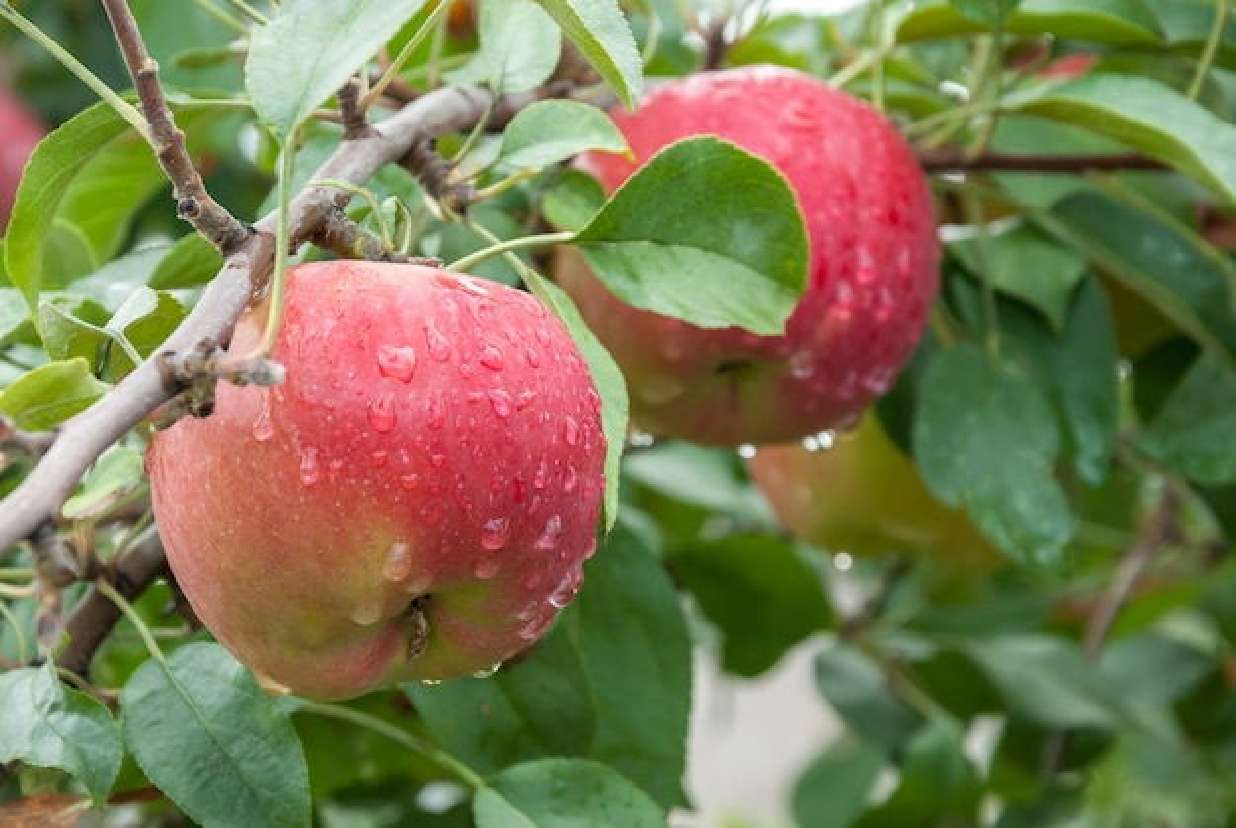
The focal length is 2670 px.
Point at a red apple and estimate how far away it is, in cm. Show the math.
Pixel: (386, 483)
Edge pixels: (208, 625), (571, 340)
Apparent span = sqrt((571 - 208)^2 + (625 - 340)^2) = 462 px
True span: about 7.6 cm
Distance = focal length * true span / apparent span = 2670 * 7.6 / 462 = 43.9 cm
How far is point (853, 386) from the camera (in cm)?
56.9
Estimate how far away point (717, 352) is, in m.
0.555
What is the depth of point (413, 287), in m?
0.446
